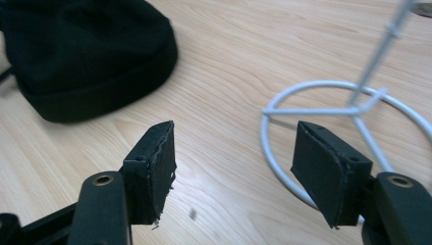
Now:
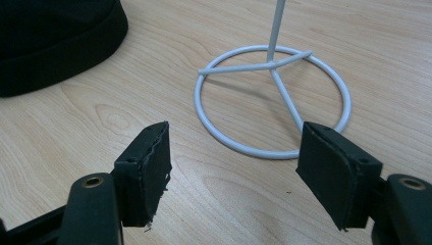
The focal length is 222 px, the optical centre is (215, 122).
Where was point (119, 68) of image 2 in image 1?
[173, 104]
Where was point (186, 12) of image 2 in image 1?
[235, 41]
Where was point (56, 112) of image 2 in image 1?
[112, 153]
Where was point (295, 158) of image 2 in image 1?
hidden
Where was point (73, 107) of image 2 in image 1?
[130, 148]
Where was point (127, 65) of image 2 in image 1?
[181, 100]
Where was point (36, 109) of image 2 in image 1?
[91, 149]
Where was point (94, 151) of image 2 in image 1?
hidden
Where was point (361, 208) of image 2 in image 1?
on the gripper
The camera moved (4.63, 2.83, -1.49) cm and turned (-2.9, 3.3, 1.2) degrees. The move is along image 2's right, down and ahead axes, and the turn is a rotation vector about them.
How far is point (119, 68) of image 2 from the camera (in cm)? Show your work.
Same point in image 1: (173, 104)
Lens distortion: small
Corrected for the turn = (173, 104) rotated by (2.9, -3.3, -1.2) degrees = (159, 93)
Parallax in x = 159 - 119 = 40 px
Pixels from centre = 159 - 215 = -56 px
Depth = (focal length * move right - pixels from centre * move ahead) / parallax = (222 * 4.63 - (-56) * (-1.49)) / 40 = (1027.86 - 83.44) / 40 = 944.42 / 40 = 23.6 cm
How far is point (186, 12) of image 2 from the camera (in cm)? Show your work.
Same point in image 1: (235, 41)
Lens distortion: small
Corrected for the turn = (235, 41) rotated by (2.9, -3.3, -1.2) degrees = (221, 28)
Parallax in x = 221 - 186 = 35 px
Pixels from centre = 221 - 215 = 6 px
Depth = (focal length * move right - pixels from centre * move ahead) / parallax = (222 * 4.63 - 6 * (-1.49)) / 35 = (1027.86 - (-8.94)) / 35 = 1036.8 / 35 = 29.6 cm
